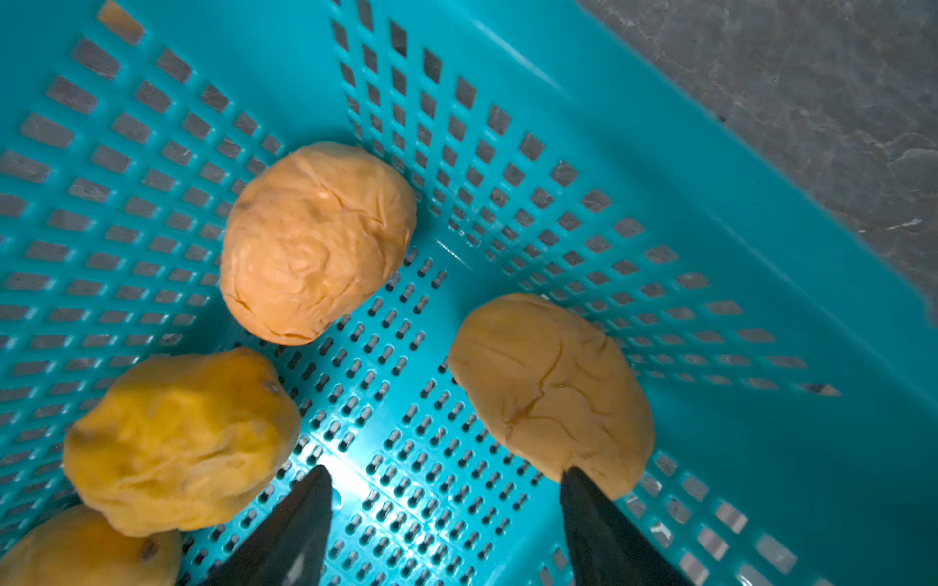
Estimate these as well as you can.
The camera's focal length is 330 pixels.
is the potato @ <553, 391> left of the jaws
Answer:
No
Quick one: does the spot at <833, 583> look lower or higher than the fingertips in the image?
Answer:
Lower
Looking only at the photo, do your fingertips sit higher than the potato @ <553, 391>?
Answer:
No
